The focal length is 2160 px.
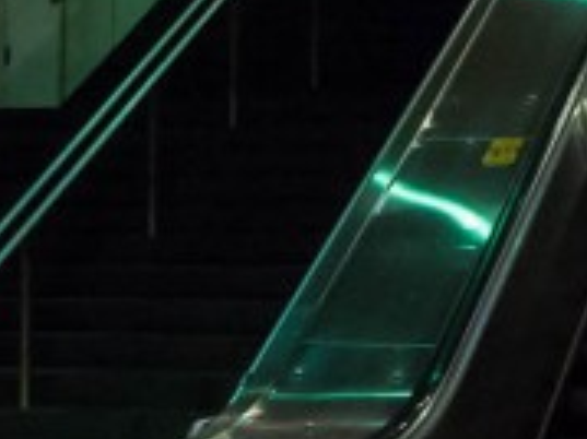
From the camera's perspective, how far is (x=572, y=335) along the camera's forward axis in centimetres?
611

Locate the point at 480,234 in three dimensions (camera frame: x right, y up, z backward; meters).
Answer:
(0.51, -0.04, -5.83)

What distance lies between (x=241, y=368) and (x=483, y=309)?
5.08 feet

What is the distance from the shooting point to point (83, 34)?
1049cm

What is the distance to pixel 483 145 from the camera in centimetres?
639

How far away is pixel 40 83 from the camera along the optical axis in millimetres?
10088

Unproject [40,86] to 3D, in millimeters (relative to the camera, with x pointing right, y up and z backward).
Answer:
(-1156, 615, -10096)

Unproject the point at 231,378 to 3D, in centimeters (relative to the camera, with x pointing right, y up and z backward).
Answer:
(-19, -49, -678)

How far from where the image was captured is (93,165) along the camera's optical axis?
8.89m

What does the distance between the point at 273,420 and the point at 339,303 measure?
0.59 metres

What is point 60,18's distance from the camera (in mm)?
10251

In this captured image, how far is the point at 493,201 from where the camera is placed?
6.01 metres

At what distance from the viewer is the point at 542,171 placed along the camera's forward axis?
20.0ft

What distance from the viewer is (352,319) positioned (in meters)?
5.52
